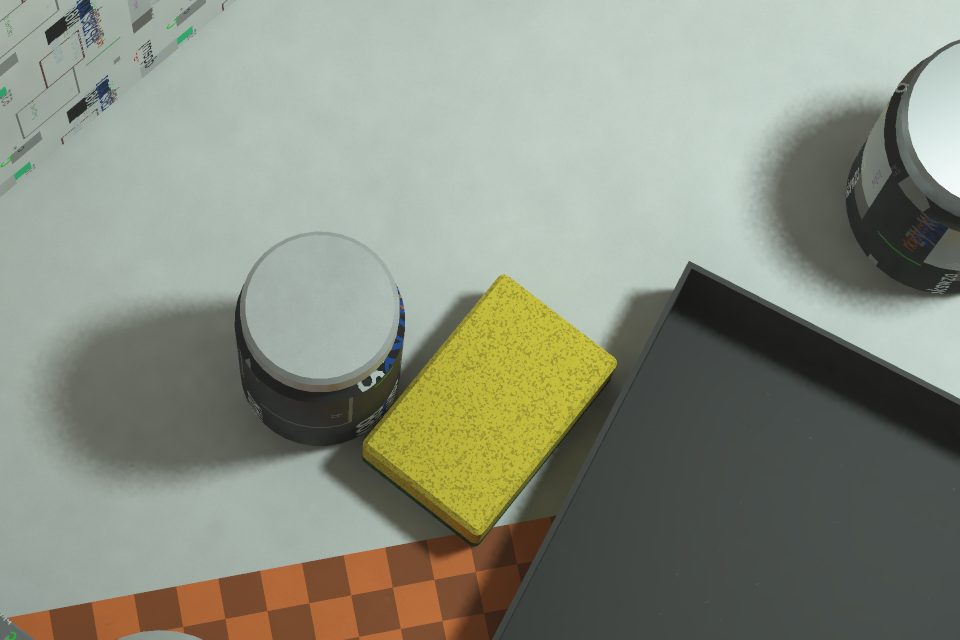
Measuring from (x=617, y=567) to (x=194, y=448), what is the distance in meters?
0.18

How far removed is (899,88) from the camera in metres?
1.05

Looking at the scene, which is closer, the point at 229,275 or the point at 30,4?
the point at 30,4

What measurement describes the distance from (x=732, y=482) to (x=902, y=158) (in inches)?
5.97

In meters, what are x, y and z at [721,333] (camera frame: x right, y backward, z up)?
(0.099, -1.107, -0.006)

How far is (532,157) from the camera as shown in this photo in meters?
1.13

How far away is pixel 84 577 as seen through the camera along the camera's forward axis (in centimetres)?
107.0

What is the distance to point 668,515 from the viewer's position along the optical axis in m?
1.09

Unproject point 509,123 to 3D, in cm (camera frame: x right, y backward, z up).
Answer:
(1.2, -113.0, 8.2)

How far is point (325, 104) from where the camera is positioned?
1.13 meters

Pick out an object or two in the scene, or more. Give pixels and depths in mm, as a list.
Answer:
- jar (320, 338): 999 mm

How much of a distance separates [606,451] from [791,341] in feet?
0.29

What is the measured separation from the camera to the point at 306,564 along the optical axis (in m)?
1.08

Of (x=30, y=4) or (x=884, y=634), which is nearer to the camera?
(x=30, y=4)

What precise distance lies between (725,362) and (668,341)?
0.03 metres

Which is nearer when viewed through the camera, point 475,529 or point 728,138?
point 475,529

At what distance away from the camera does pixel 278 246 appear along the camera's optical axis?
1.01 m

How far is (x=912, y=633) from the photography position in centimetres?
107.9
